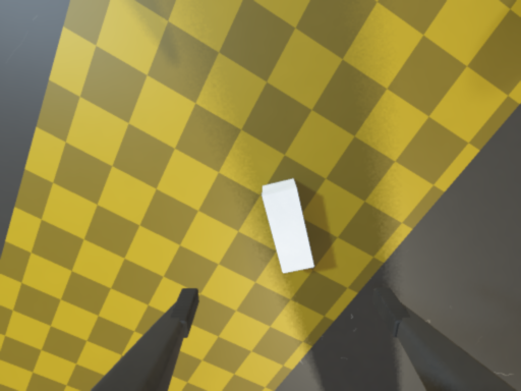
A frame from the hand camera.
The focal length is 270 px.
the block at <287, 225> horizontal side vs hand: right
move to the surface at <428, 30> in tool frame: right: 10.0 centimeters / up: 11.8 centimeters / forward: 11.0 centimeters
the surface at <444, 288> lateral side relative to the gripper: right
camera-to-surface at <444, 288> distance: 23.9 centimeters
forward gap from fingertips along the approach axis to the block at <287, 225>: 9.3 centimeters
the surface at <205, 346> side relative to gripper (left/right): left
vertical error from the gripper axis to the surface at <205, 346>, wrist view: down: 15.9 centimeters
